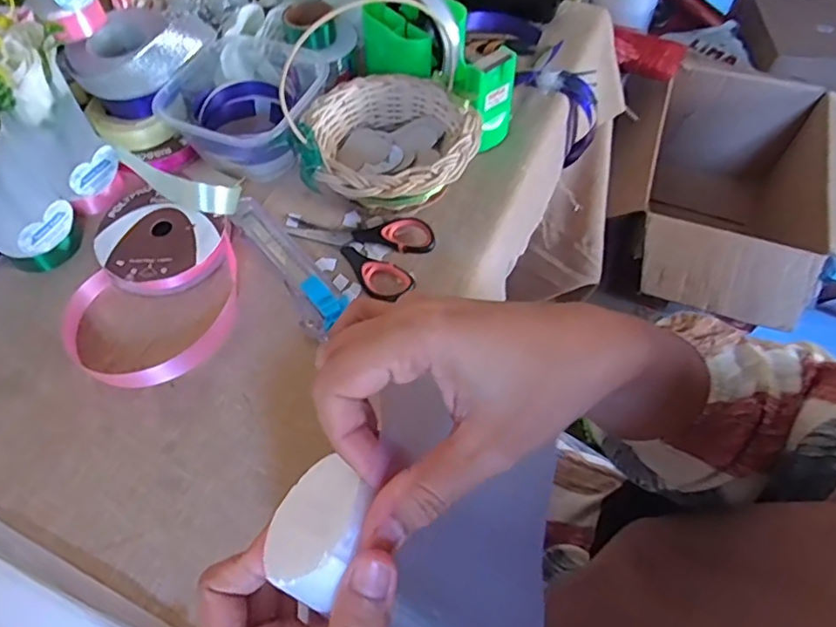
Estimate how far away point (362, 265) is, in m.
0.427
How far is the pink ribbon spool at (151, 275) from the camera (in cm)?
41.5
